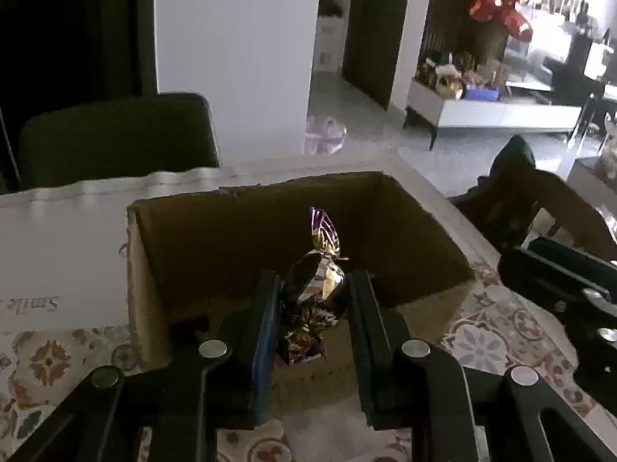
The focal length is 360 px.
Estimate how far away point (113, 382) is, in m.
0.063
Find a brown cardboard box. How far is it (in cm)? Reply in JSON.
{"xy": [198, 250], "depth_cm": 30.7}
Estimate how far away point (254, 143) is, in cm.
148.0
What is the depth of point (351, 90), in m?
3.223
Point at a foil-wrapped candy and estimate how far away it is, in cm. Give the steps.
Position in the image: (312, 308)
Opposite edges: (284, 285), (338, 288)
Size in the image = √((338 - 284)² + (288 - 285)²) = 54 px
Real size ≈ 1.7 cm
Depth = focal length · real size / size in the image = 360 · 1.7 / 54 = 11.3 cm
